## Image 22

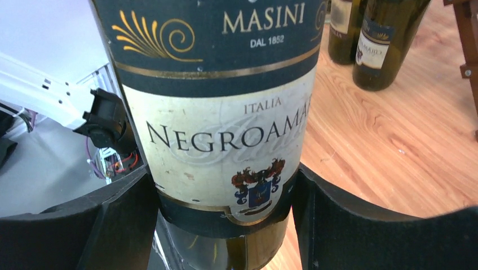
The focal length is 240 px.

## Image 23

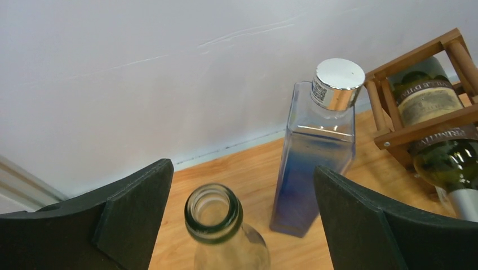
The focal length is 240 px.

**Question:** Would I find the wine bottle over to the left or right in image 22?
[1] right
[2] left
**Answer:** 1

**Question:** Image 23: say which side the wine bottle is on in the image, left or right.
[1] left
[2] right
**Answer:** 2

